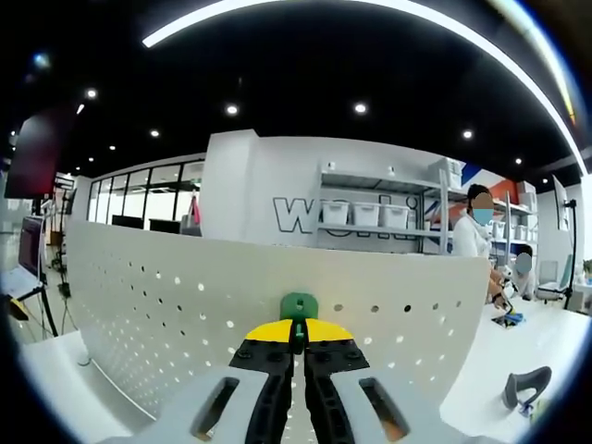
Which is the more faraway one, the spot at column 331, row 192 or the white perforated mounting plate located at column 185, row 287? spot at column 331, row 192
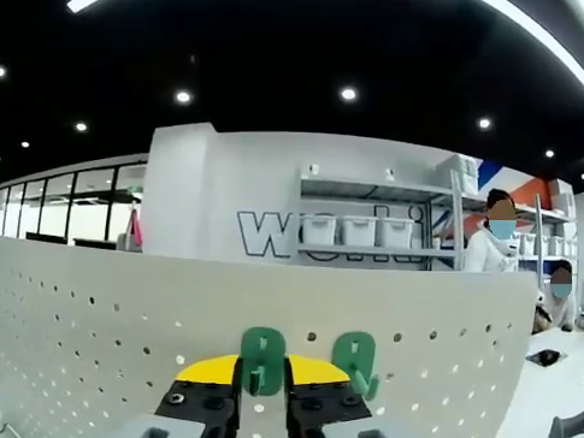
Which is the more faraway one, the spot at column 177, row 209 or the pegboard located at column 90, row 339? spot at column 177, row 209
